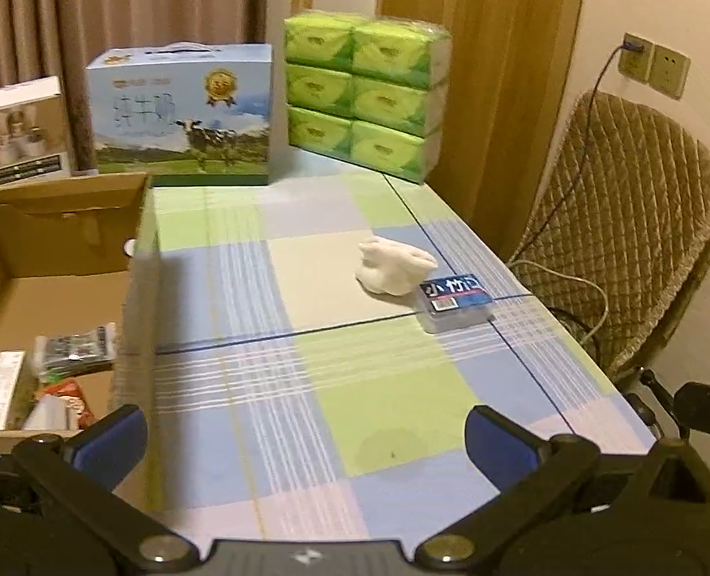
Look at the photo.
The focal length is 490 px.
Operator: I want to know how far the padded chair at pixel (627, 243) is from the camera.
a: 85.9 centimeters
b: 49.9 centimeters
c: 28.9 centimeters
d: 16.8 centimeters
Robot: a
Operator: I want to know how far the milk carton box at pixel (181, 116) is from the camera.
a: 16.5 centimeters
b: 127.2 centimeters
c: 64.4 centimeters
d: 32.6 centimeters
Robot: c
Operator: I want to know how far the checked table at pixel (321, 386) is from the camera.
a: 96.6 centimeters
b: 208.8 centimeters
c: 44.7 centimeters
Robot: c
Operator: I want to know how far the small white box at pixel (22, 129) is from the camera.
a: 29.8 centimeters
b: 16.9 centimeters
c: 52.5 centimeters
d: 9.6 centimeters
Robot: c
